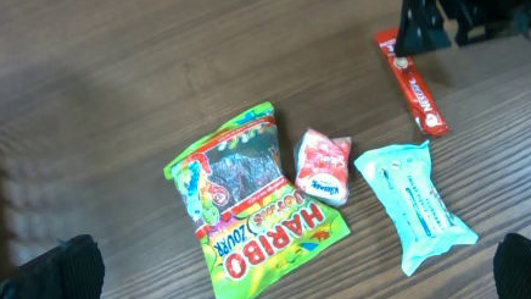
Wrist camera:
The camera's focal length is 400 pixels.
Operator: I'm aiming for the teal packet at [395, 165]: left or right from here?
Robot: Right
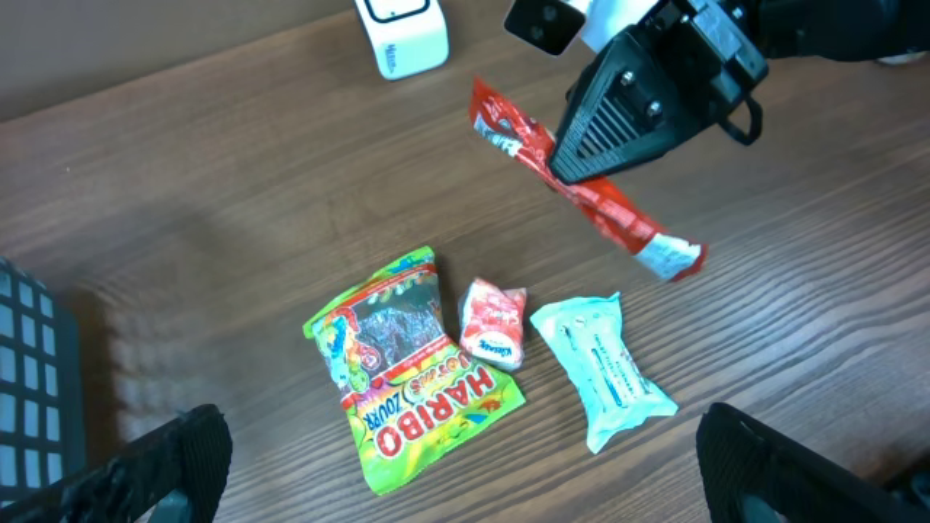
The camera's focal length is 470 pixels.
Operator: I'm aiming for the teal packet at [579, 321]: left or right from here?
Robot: Right
